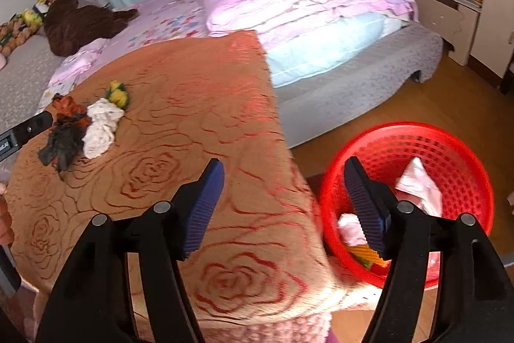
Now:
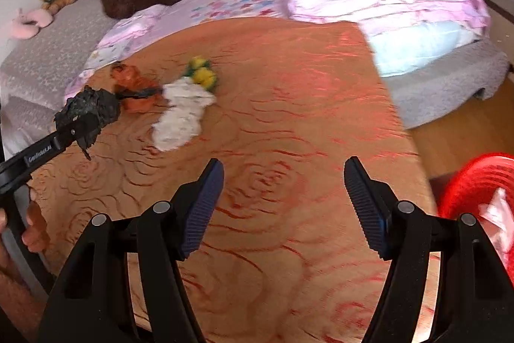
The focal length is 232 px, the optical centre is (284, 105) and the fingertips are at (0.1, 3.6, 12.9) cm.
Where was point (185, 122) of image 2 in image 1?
[101, 132]
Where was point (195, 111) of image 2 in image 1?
[109, 123]
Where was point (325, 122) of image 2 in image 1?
[203, 117]
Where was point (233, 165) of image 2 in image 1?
[134, 161]
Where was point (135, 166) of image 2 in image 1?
[73, 174]
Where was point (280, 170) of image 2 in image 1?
[165, 159]
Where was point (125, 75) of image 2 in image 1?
[63, 104]
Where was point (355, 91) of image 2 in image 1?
[232, 88]
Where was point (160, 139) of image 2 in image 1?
[87, 149]
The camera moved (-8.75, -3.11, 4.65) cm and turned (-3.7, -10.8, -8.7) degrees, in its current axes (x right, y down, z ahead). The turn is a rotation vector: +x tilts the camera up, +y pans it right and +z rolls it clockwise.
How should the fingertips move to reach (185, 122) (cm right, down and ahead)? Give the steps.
Match in image 1: (101, 132)
Lens distortion: noticeable, but triangulation still works here
Corrected for the turn = (101, 132) rotated by (3.7, 10.8, 8.7) degrees = (163, 93)
Disparity in y = 93 - 122 = -29 px
Pixels from centre = 93 - 105 = -12 px
Depth = (focal length · move down - pixels from centre · move ahead) / disparity = (232 · (-3.11) - (-12) · 4.65) / (-29) = (-721.52 - (-55.8)) / (-29) = -665.72 / (-29) = 23.0 cm
Right of the camera ≈ -10.5 cm
Down from the camera ≈ 1.7 cm
From the fingertips = (right, down, depth) - fingertips = (-10.5, 1.7, 23.0) - (0.1, 3.6, 12.9) = (-10.6, -1.9, 10.1) cm
Would the fingertips close on that exact spot? no
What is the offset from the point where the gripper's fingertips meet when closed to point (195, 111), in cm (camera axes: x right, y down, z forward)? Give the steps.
Match in image 1: (109, 123)
Lens distortion: too large to triangulate
Estimated depth ≈ 23.4 cm
Right of the camera ≈ -9.4 cm
Down from the camera ≈ 0.6 cm
From the fingertips = (right, down, depth) - fingertips = (-9.4, 0.6, 23.4) - (0.1, 3.6, 12.9) = (-9.5, -3.0, 10.5) cm
Would the fingertips close on that exact spot? no
